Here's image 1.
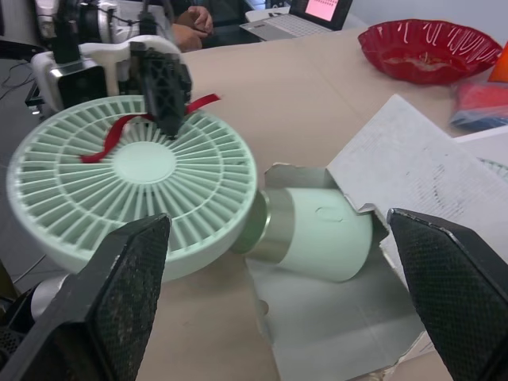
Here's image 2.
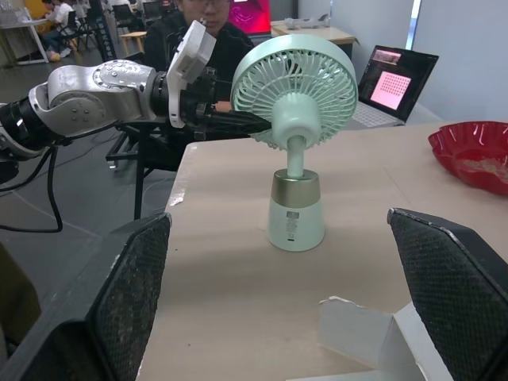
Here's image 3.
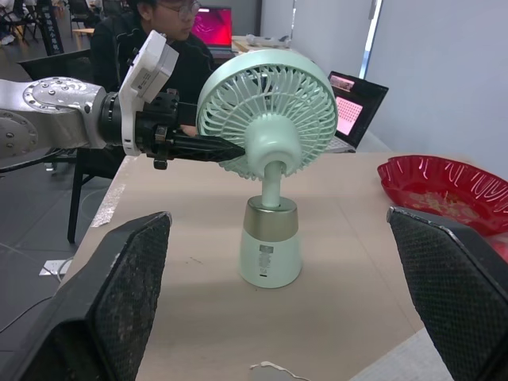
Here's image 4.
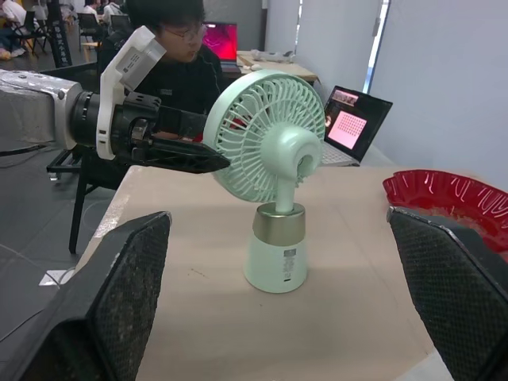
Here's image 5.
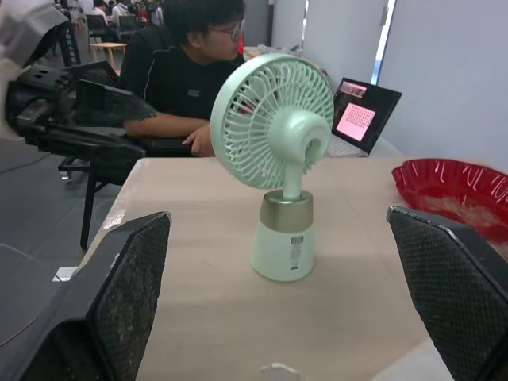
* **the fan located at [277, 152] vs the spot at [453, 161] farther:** spot at [453, 161]
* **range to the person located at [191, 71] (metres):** 0.911
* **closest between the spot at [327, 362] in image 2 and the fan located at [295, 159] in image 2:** spot at [327, 362] in image 2
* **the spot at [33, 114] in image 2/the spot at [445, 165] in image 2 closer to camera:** spot at [33, 114] in image 2
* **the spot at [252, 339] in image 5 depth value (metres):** 0.301
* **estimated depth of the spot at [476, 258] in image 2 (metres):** 0.066
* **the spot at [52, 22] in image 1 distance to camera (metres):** 0.205
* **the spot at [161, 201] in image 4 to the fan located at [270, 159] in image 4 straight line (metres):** 0.289
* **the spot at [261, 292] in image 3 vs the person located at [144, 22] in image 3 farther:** person located at [144, 22] in image 3
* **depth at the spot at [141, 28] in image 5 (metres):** 0.887
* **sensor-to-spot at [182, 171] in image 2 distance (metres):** 0.612
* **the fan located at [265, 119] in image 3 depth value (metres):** 0.302
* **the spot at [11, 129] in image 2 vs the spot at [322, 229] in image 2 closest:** spot at [11, 129] in image 2
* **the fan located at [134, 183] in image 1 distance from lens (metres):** 0.180
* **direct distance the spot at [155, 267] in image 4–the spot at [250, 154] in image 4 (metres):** 0.232
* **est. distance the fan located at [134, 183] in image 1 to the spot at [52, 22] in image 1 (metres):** 0.127
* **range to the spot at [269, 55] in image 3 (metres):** 0.288
